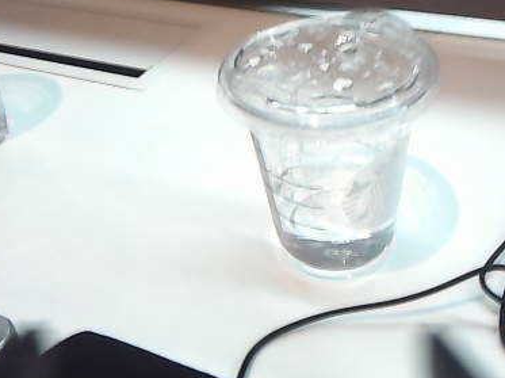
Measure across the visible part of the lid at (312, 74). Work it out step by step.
Real size ≈ 9.2 cm
Endpoints: (221, 89), (435, 55)
Apparent size = √((435 - 221)² + (89 - 55)²) = 217 px
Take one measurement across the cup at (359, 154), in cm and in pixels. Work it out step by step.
Real size ≈ 11.5 cm
Endpoints: (305, 19), (392, 235)
Apparent size = √((392 - 305)² + (235 - 19)²) = 233 px
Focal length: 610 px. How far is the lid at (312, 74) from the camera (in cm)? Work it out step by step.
Depth = focal length × real size / apparent size = 610 × 9.2 / 217 = 25.9 cm
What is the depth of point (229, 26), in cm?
55.6
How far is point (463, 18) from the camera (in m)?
0.488
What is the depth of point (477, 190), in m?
0.348
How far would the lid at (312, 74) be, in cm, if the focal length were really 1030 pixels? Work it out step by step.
Depth = focal length × real size / apparent size = 1030 × 9.2 / 217 = 43.7 cm
